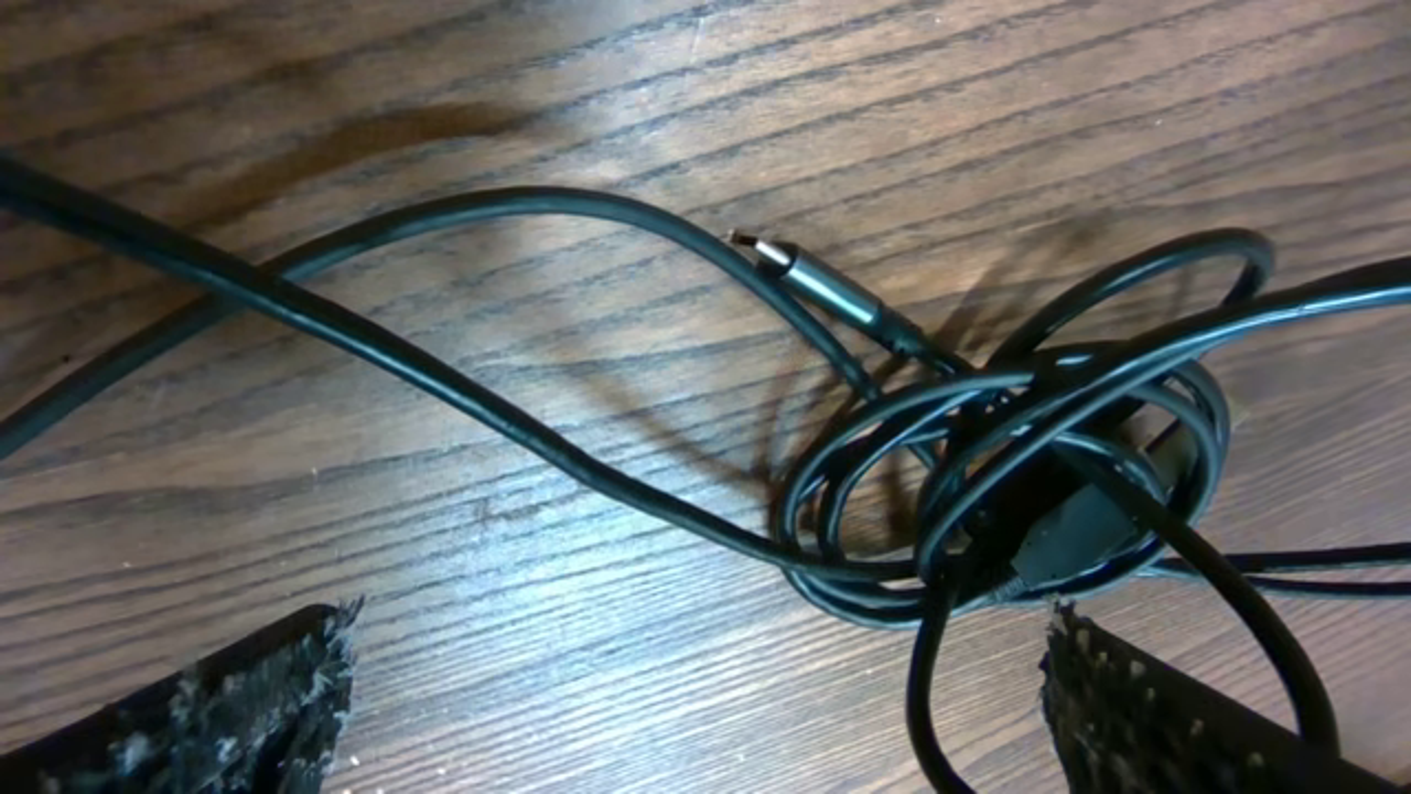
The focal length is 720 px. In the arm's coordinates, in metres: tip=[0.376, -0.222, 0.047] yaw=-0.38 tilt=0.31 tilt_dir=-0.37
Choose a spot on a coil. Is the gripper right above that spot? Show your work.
Coil: at (1059, 526)
Going straight down, the gripper lands at: (641, 505)
Offset right in the picture ≈ 0.094 m
Offset up in the picture ≈ -0.022 m
Picture right, in the arm's axes = (cos(yaw), sin(yaw)) = (cos(-0.38), sin(-0.38)) = (0.929, -0.371)
Picture up, in the arm's axes = (-sin(yaw), cos(yaw)) = (0.371, 0.929)
Move = offset right · picture right + offset up · picture up = 0.094 · (0.929, -0.371) + (-0.022) · (0.371, 0.929) = (0.079, -0.055) m
Goal = tip + move = (0.376, -0.222) + (0.079, -0.055) = (0.455, -0.277) m
Length of the move = √(0.079² + (-0.055)²) = 0.096 m
Lined up (within 0.02 m)? 0.096 ≥ 0.02, so no
